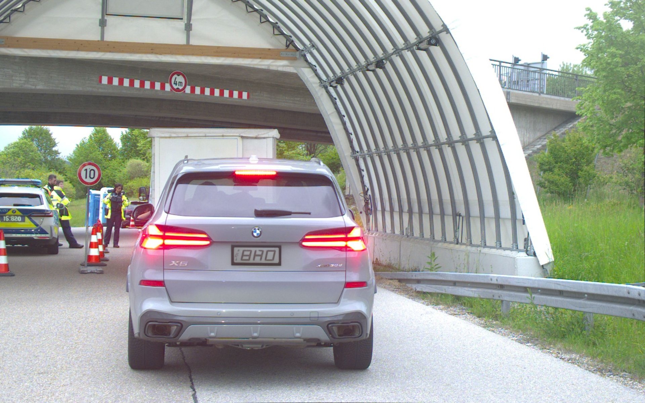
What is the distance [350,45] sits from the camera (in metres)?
23.3

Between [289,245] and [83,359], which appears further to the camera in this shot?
[83,359]

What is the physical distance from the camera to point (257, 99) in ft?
135

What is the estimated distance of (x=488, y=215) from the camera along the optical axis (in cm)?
1946

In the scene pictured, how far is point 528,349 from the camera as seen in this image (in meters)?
11.1

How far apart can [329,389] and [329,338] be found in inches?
17.3

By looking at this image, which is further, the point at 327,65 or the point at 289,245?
the point at 327,65

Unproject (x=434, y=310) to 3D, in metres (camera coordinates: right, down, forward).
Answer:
(1.45, 1.43, 14.57)

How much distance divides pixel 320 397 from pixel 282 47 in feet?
61.2

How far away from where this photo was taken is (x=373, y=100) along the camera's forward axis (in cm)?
2443

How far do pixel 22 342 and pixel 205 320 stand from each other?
338 cm

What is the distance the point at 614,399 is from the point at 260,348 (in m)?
2.69

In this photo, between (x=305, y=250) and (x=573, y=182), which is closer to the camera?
(x=305, y=250)

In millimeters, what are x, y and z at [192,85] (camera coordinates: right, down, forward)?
(-4400, -3835, 39525)

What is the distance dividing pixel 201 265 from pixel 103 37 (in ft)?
59.0

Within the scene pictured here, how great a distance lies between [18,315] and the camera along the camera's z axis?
43.8 ft

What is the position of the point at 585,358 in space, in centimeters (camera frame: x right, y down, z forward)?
(250, 151, 1085)

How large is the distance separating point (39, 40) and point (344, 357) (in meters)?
17.3

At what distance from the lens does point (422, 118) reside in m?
21.5

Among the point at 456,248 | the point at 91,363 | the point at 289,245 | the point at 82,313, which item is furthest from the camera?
the point at 456,248

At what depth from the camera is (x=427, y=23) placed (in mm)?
18733

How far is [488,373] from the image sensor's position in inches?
379

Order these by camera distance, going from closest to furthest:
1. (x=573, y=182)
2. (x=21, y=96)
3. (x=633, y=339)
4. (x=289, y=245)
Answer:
(x=289, y=245)
(x=633, y=339)
(x=573, y=182)
(x=21, y=96)
